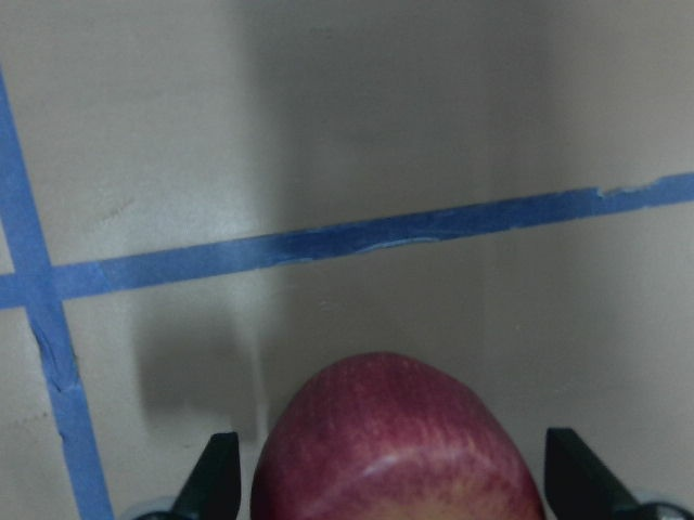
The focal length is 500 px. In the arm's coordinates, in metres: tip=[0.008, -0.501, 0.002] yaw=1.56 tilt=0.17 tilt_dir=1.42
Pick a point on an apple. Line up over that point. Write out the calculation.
Apple: pixel (397, 443)
Where the gripper would land: (388, 442)
Error right in the picture ~ -0.005 m
Error up in the picture ~ 0.017 m
Picture right, in the arm's axes = (cos(yaw), sin(yaw)) = (cos(1.56), sin(1.56)) = (0.011, 1.000)
Picture up, in the arm's axes = (-sin(yaw), cos(yaw)) = (-1.000, 0.011)
Move = error right * picture right + error up * picture up = -0.005 * (0.011, 1.000) + 0.017 * (-1.000, 0.011) = (-0.017, -0.005) m
Target = tip + move = (0.008, -0.501) + (-0.017, -0.005) = (-0.009, -0.506) m
Distance to move = sqrt((-0.017)**2 + (-0.005)**2) = 0.018 m
Lined up already (within 0.02 m)? 0.018 < 0.02, so yes
